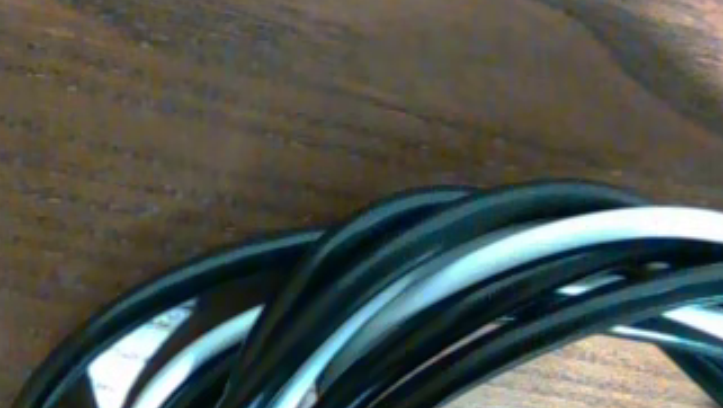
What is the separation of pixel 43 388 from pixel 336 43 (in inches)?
2.10

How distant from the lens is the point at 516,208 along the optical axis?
0.295ft

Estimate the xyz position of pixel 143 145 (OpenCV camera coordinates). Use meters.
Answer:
(-0.024, -0.007, 0.079)

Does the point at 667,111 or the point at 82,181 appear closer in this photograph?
the point at 82,181

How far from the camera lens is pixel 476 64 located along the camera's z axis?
89 millimetres

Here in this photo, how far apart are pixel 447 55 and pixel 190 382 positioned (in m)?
0.049

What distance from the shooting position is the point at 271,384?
3.32 inches

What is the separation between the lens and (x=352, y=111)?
8.6 centimetres

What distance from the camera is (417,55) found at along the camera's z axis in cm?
8.6

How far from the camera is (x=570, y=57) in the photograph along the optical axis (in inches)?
3.66

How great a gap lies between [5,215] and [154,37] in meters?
0.026

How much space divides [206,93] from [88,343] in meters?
0.033

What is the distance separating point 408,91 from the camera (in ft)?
0.287

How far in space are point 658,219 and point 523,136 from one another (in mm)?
18

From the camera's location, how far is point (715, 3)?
3.82 inches

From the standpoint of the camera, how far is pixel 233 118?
82mm

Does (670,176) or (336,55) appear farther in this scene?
(670,176)

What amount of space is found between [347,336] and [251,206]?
0.019 meters

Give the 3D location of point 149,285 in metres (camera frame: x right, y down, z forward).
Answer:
(-0.025, 0.010, 0.083)

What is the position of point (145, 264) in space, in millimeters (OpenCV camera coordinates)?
(-26, 7, 84)
